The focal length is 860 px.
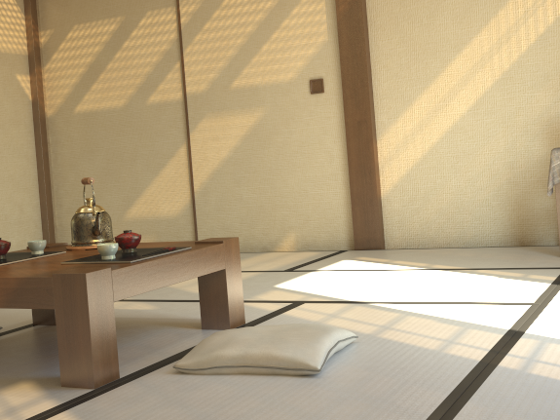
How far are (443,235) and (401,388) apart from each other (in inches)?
136

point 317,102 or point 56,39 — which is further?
point 56,39

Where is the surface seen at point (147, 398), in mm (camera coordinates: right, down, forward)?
(-376, 533, 2454)

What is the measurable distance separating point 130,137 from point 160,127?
0.29 meters

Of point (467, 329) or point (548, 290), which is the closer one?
point (467, 329)

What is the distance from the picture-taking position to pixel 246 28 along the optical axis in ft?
20.4

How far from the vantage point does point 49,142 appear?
7.09m

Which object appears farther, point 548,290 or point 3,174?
point 3,174

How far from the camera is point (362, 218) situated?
5896mm

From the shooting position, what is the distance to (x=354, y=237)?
5933 millimetres

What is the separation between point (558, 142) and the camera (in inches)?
213

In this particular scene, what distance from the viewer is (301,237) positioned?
6183 millimetres

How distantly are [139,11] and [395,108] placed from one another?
221 cm

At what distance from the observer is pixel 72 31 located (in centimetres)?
691

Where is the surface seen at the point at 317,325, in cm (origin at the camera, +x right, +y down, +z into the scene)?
(13, 39, 295)

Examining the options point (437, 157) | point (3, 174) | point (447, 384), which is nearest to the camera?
point (447, 384)

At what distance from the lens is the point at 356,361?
2.74 meters

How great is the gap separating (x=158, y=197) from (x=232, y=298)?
341 centimetres

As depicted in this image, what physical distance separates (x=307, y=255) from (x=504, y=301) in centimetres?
230

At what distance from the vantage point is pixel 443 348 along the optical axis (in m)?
2.84

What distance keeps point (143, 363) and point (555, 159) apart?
111 inches

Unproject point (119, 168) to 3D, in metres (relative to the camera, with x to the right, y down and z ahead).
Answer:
(-1.28, -0.33, 6.82)

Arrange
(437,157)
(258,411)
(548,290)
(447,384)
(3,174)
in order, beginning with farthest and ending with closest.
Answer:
(3,174)
(437,157)
(548,290)
(447,384)
(258,411)
